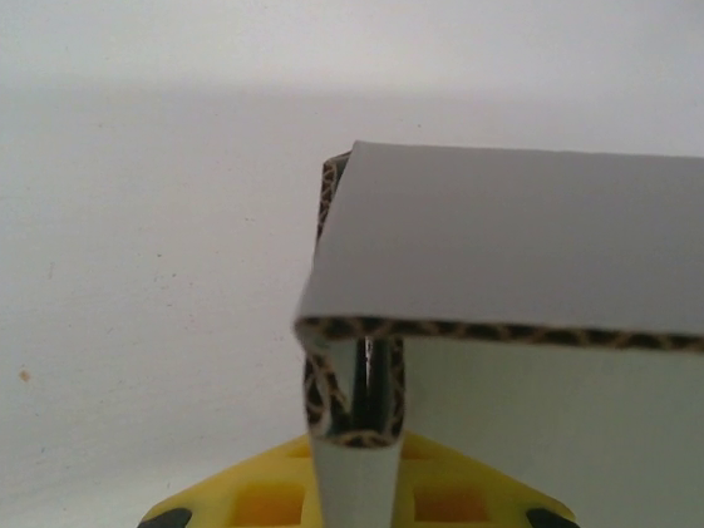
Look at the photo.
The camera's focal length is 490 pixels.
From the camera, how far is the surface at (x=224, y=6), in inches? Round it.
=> 10 inches
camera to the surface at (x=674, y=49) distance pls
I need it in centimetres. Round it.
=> 48 centimetres
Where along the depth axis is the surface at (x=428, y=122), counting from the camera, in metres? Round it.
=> 0.28 metres
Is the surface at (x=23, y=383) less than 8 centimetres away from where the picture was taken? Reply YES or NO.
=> NO
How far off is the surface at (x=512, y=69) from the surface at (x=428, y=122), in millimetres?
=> 105 millimetres
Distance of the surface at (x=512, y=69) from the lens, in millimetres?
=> 344 millimetres
